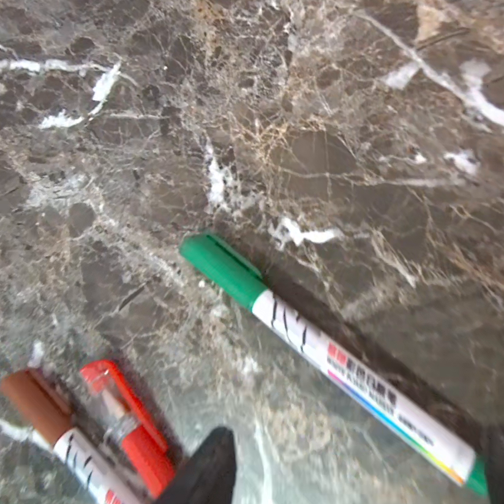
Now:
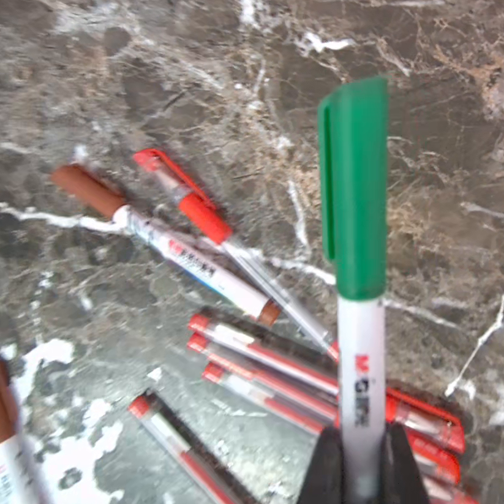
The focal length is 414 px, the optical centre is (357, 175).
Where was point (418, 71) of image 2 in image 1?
[428, 281]
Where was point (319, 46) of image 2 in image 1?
[298, 237]
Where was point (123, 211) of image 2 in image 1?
[65, 440]
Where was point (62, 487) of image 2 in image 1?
out of view
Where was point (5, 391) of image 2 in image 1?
out of view
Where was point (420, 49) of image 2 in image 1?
[431, 249]
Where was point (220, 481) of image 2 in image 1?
out of view
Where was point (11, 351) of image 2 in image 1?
out of view
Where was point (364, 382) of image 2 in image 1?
out of view
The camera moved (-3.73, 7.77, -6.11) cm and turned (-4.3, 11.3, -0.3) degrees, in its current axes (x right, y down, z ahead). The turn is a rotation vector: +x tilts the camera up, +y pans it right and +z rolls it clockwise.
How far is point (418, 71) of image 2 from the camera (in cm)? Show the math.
In image 1: (428, 281)
Lens distortion: small, but non-square pixels can throw off triangulation
Estimated depth: about 22.1 cm
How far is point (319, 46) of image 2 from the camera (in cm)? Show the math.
In image 1: (298, 237)
Lens distortion: small, but non-square pixels can throw off triangulation
Estimated depth: about 22.7 cm
